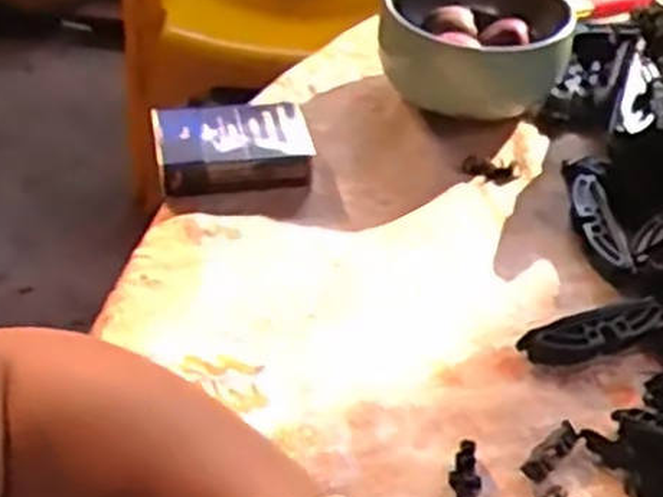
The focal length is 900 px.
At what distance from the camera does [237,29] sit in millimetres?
1635

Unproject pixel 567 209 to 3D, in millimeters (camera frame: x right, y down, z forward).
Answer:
(136, -23, 521)

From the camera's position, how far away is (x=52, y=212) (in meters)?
1.515

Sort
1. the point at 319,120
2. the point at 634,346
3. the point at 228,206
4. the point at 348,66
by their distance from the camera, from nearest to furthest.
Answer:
the point at 634,346 < the point at 228,206 < the point at 319,120 < the point at 348,66

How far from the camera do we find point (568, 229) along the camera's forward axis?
1.672 ft

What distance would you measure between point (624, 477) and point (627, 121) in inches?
7.91

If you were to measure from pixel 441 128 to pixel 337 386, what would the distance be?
215 millimetres

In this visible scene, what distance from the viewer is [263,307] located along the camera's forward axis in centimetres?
45.4

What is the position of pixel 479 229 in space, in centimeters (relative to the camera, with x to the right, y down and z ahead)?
(8.3, -1.1, 50.4)

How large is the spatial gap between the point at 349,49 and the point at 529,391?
12.60 inches

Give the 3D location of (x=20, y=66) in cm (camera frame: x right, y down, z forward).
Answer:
(-67.8, -39.6, 194.7)

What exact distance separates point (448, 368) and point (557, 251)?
0.111 meters

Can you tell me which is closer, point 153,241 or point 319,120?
point 153,241

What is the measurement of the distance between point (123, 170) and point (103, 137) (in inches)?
3.44

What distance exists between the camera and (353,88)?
0.604m

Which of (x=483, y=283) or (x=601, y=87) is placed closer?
(x=483, y=283)

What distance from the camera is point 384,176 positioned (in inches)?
21.04

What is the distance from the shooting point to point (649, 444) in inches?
15.61

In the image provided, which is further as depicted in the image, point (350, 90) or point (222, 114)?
point (350, 90)

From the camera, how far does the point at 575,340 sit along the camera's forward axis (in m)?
0.437

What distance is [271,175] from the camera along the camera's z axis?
0.516 m

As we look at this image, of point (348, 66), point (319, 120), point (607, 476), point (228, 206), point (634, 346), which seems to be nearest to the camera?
point (607, 476)

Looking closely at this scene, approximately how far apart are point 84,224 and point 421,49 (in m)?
1.062
